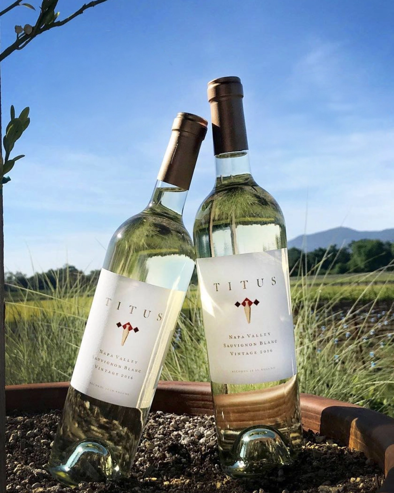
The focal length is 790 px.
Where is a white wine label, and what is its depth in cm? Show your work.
Location: (126, 339)
Opposite edges: (106, 401), (143, 282)
Span in the image = √((143 - 106)² + (401 - 282)²) = 125 px
Actual span ≈ 9.6 cm
Distance = focal length × actual span / span in the image = 790 × 9.6 / 125 = 60.7 cm
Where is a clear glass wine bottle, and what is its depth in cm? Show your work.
Location: (246, 302)
Opposite edges: (226, 80), (261, 473)
Span in the image = √((261 - 226)² + (473 - 80)²) = 395 px
Actual span ≈ 31.1 cm
Distance = focal length × actual span / span in the image = 790 × 31.1 / 395 = 62.2 cm
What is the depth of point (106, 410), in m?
0.61
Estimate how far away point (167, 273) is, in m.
0.63
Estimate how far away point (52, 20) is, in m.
0.51
